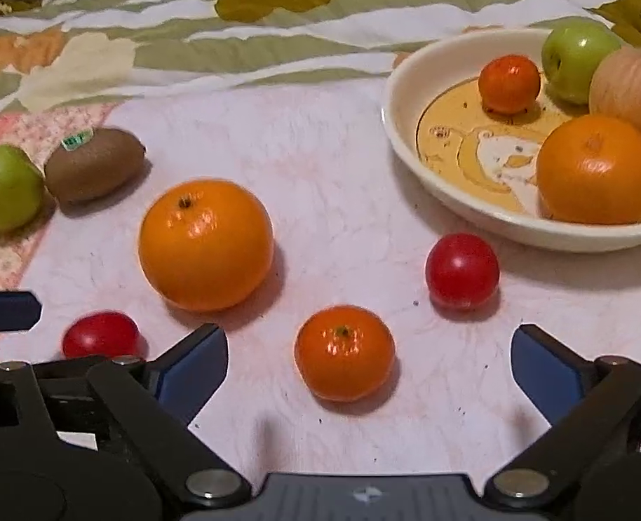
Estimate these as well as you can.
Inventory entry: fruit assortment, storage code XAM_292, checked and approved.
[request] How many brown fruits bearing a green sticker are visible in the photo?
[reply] There is one brown fruit bearing a green sticker.
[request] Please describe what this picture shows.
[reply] The picture shows a black gripper over a table covered with patterned cloth, on which various fruits and small red items are placed, with a shallow white dish holding more fruit at the upper right.
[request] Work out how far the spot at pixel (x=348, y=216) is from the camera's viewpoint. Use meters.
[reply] 0.262 metres
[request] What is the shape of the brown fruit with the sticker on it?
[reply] The brown fruit with the sticker is oval in shape.
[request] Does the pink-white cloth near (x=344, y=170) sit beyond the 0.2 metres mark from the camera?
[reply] Yes
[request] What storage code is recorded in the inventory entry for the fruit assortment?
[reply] The recorded storage code is XAM_292.
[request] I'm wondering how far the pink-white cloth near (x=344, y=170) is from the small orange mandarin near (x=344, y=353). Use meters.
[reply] 0.133 metres
